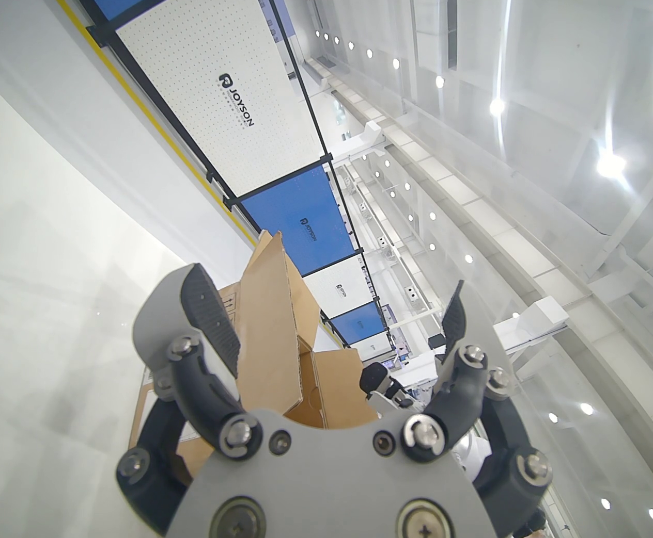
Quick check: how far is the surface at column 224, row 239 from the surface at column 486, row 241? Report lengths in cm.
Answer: 619.2 centimeters
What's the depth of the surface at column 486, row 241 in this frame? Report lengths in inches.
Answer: 235.8 inches
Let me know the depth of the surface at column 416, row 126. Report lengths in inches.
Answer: 283.1 inches
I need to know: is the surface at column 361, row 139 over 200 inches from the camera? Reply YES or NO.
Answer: YES
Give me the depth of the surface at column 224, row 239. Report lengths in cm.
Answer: 221.8 centimeters
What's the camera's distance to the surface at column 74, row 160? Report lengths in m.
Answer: 1.083 meters
